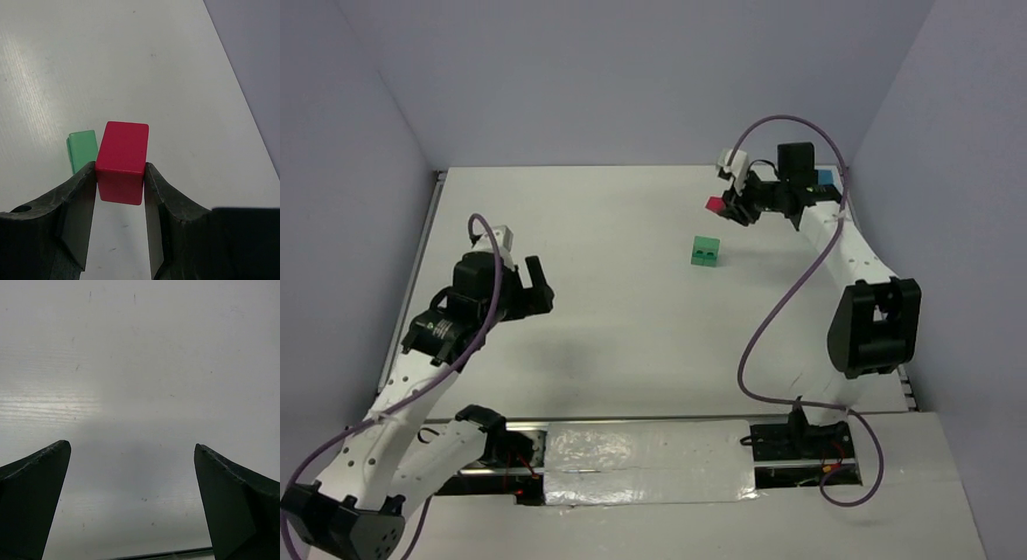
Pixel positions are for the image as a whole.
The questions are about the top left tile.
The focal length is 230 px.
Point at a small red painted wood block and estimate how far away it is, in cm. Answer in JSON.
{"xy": [123, 149], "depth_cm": 14.0}
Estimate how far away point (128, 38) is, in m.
0.378
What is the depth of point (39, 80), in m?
0.332
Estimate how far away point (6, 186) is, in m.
0.302
